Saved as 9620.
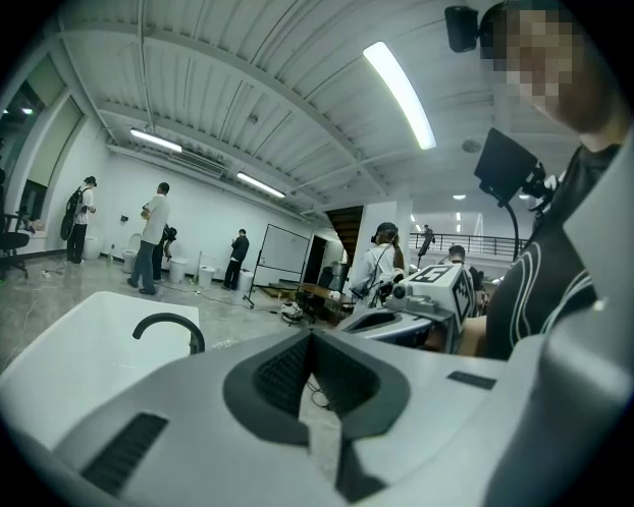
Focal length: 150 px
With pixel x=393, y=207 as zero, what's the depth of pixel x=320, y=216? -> 5.9 feet
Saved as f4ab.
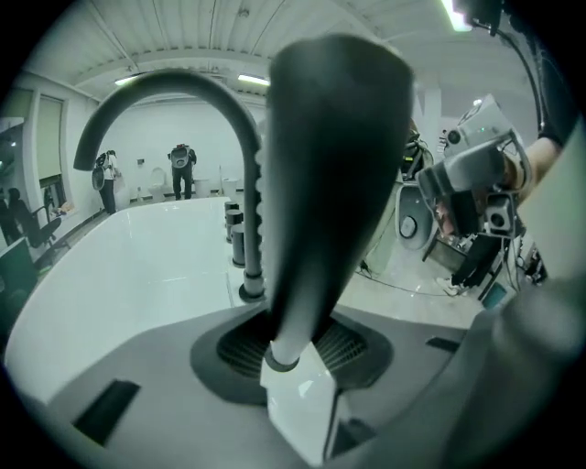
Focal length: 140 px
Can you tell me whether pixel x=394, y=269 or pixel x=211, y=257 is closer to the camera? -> pixel x=211, y=257
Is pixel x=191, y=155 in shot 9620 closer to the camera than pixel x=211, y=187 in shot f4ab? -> yes
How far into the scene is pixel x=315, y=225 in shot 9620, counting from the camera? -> 15.4 feet
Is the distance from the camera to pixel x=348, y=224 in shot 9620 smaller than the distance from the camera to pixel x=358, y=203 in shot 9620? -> no
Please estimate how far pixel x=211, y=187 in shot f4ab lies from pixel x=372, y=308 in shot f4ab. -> 12.8 feet
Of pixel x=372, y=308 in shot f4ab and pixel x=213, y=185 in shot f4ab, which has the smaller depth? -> pixel x=372, y=308 in shot f4ab
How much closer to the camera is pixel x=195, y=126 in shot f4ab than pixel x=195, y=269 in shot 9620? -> 2.5 feet
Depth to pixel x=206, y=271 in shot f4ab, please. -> 2.4 feet
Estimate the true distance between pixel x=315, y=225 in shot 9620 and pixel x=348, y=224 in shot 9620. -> 4.7 feet
